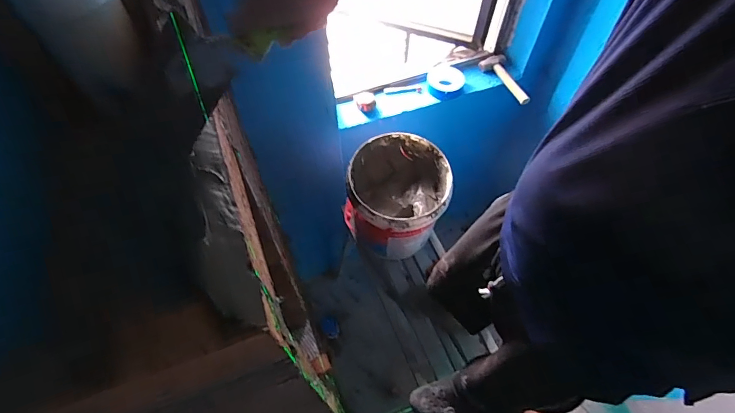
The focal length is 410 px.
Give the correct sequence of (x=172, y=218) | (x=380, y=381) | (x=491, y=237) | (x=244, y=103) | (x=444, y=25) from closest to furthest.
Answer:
(x=172, y=218) → (x=491, y=237) → (x=244, y=103) → (x=444, y=25) → (x=380, y=381)

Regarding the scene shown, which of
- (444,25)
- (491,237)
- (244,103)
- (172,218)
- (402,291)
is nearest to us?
(172,218)

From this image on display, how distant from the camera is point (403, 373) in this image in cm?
188.1

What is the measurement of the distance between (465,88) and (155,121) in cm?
119.8

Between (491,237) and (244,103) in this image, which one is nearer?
(491,237)

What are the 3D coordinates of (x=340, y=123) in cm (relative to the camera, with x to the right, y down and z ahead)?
(-9.2, -28.8, 141.4)

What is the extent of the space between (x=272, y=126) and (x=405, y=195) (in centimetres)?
49.4

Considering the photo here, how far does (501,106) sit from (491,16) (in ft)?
1.133

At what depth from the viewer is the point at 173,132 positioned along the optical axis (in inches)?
22.68

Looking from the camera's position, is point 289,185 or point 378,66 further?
point 378,66

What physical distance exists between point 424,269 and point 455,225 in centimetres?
85.9

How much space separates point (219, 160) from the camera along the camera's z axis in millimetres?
400

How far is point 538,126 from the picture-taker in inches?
61.37

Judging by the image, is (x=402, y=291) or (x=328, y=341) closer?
(x=402, y=291)

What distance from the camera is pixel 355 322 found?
2129 mm

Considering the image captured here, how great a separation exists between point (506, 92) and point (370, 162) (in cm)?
58.2

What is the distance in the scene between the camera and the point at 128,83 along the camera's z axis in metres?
0.543

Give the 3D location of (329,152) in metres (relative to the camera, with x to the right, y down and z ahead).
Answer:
(-0.137, -0.196, 1.490)

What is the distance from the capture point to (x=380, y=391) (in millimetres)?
1840

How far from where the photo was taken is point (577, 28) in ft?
4.556

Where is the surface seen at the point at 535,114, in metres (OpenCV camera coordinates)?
(0.626, -0.342, 1.524)

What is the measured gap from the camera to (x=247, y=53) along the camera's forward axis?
0.393m

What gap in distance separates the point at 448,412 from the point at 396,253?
51.2 centimetres
